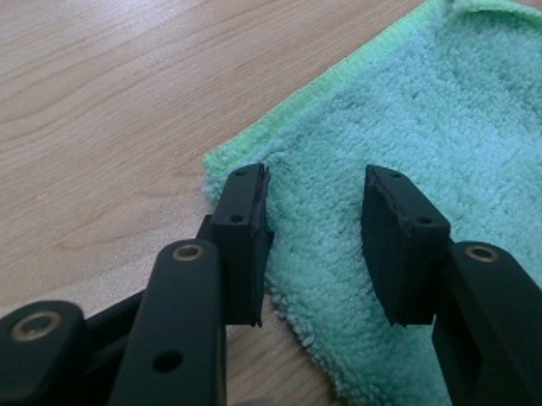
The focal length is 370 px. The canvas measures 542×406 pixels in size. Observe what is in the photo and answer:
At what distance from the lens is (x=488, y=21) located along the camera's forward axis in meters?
0.12

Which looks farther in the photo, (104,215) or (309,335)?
(104,215)

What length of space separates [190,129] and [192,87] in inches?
0.69

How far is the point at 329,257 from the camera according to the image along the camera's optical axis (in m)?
0.10

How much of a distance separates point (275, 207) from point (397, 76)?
0.195ft

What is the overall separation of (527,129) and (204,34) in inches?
4.61

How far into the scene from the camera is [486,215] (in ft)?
0.32

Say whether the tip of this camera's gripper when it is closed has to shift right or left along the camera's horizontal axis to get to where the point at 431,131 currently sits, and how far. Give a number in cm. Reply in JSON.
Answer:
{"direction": "right", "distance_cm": 3.3}

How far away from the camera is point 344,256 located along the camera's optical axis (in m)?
0.10

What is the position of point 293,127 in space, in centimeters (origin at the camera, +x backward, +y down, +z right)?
(-10.9, -2.2, 0.7)

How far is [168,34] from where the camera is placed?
14.1 cm

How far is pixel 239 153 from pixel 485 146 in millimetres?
74

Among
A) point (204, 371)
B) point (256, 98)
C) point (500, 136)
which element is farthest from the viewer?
point (256, 98)

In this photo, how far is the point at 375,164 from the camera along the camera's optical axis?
3.93 inches

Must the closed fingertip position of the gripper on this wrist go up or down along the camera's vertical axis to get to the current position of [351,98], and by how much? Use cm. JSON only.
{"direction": "up", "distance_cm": 3.5}

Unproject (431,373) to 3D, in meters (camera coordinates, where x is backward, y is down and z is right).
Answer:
(-0.086, 0.041, 0.039)

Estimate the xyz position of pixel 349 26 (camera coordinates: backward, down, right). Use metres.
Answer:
(-0.143, -0.070, 0.031)

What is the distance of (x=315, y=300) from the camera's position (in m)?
0.09

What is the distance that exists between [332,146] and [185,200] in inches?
1.91

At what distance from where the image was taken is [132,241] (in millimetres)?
112

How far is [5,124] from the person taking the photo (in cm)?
12.7

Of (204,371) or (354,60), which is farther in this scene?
(354,60)

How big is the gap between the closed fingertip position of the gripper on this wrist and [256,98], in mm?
48

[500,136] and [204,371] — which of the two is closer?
[204,371]

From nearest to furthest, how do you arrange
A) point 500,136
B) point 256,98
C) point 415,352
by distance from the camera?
point 415,352, point 500,136, point 256,98

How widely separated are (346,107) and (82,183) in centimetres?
8.7

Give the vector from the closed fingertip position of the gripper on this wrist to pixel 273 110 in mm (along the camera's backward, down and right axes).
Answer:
(-3, -30, -15)
